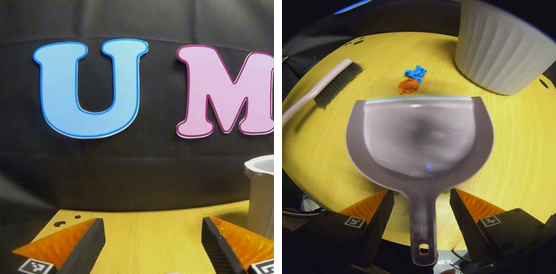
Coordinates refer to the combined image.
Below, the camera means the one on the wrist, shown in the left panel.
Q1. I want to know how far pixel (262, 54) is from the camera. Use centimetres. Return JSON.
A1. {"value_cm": 52.9}

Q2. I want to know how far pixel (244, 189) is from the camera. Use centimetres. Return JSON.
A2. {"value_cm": 62.4}

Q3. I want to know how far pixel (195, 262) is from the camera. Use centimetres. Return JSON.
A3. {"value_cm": 38.7}

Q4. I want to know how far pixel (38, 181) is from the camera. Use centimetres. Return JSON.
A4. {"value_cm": 59.8}

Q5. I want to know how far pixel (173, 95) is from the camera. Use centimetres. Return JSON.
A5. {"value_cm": 55.4}

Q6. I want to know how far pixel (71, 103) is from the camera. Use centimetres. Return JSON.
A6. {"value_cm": 54.9}

